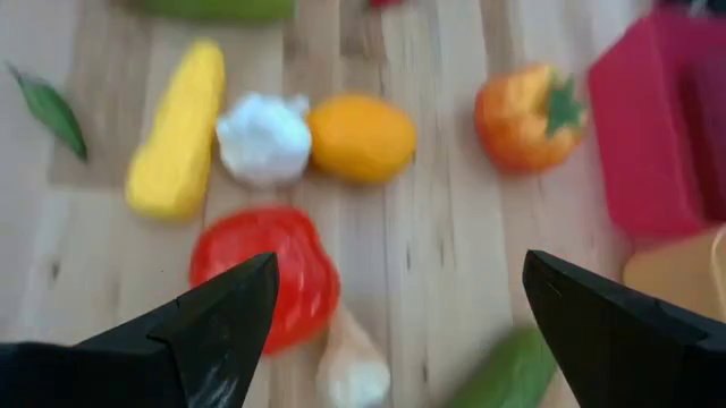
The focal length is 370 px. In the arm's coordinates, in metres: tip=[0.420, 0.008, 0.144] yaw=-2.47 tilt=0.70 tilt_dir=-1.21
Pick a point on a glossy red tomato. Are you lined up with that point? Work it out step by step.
Glossy red tomato: at (263, 230)
Going straight down, the gripper lands at: (343, 292)
Offset right in the picture ≈ -0.044 m
Offset up in the picture ≈ 0.028 m
Picture right, in the arm's axes = (cos(yaw), sin(yaw)) = (cos(-2.47), sin(-2.47)) = (-0.783, -0.622)
Picture up, in the arm's axes = (-sin(yaw), cos(yaw)) = (0.622, -0.783)
Move = offset right × picture right + offset up × picture up = -0.044 × (-0.783, -0.622) + 0.028 × (0.622, -0.783) = (0.052, 0.005) m
New position = tip + move = (0.420, 0.008) + (0.052, 0.005) = (0.472, 0.013) m
Length of the move = √(0.052² + 0.005²) = 0.052 m
Lined up (within 0.02 m)? 0.052 ≥ 0.02, so no
